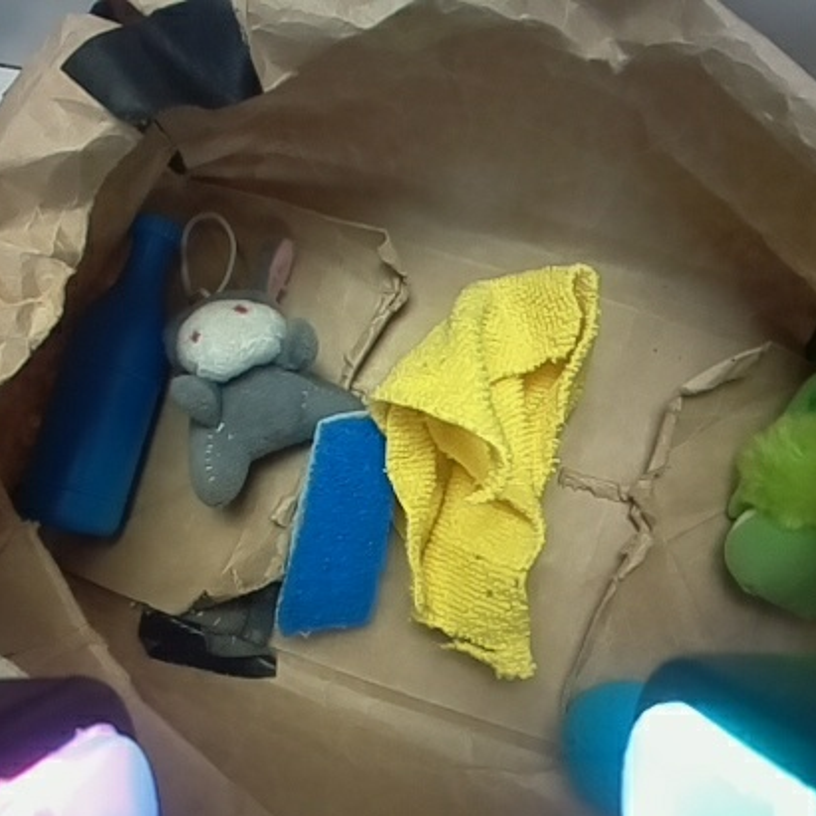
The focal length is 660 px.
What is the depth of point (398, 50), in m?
0.152
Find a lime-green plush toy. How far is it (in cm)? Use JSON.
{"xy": [809, 497], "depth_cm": 18.8}
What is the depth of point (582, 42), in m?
0.160
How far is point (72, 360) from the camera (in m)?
0.217
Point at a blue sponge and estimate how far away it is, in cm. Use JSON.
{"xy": [342, 525], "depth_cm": 19.8}
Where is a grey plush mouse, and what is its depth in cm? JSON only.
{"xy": [237, 388], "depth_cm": 20.1}
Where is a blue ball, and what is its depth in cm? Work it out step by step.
Position in the image: (598, 731)
Edges: (583, 800), (607, 683)
Size in pixels = √((607 − 583)² + (800 − 683)²) = 119 px
Actual size ≈ 3.5 cm
Distance from the camera = focal length × actual size / size in pixels = 660 × 3.5 / 119 = 19.4 cm
